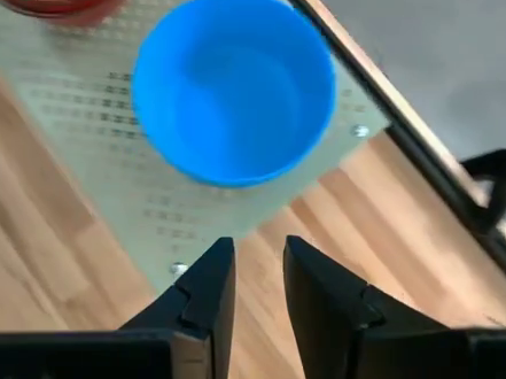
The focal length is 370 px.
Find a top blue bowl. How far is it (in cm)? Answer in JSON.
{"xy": [234, 89], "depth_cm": 26.0}
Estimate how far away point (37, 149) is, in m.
0.418
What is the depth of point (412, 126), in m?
0.408
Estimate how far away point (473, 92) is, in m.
1.291
